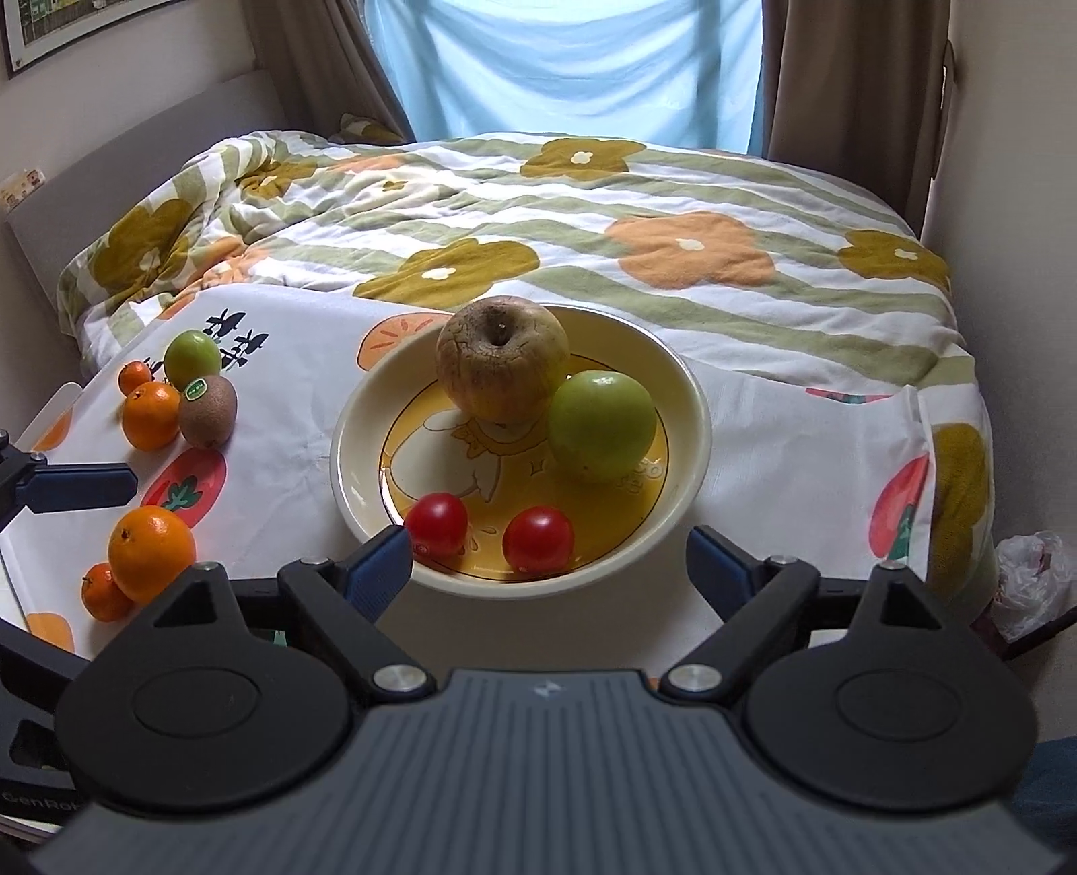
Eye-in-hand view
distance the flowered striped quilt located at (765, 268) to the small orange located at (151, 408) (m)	0.81
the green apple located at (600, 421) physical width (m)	0.05
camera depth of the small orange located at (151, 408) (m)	0.29
